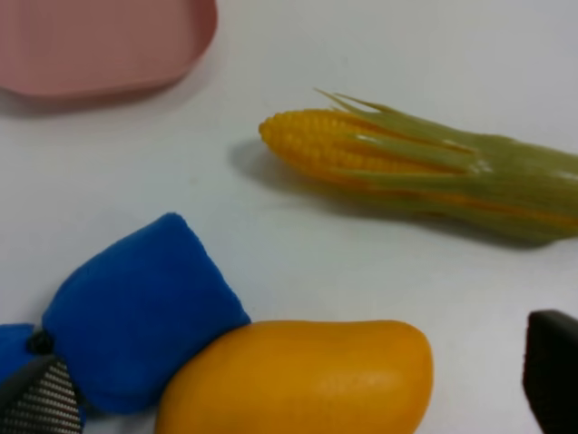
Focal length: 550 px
how far away is the rolled blue cloth at (136, 317) from the camera in this shot
A) 231 mm
B) 164 mm

A

At what distance from the camera does pixel (483, 335) appear?
A) 297 mm
B) 67 mm
C) 141 mm
D) 625 mm

A

Estimate the camera's range to pixel (446, 413).
A) 691 mm
B) 438 mm
C) 278 mm
D) 177 mm

C

Please compute the straight-line distance between pixel (483, 335) and the rolled blue cloth at (136, 317).
A) 181 mm
B) 300 mm
C) 65 mm
D) 109 mm

A

Compute the depth of pixel (572, 401) in camera coordinates.
A) 57 mm
B) 165 mm
C) 97 mm

C

Check whether the distance from the camera to pixel (210, 154) exceeds 190 mm.
A) No
B) Yes

B

need distance pixel (528, 191) to pixel (572, 401)
A) 100 mm
B) 209 mm

B

How far is pixel (44, 208) to pixel (210, 154)?
A) 92 mm
B) 195 mm

A

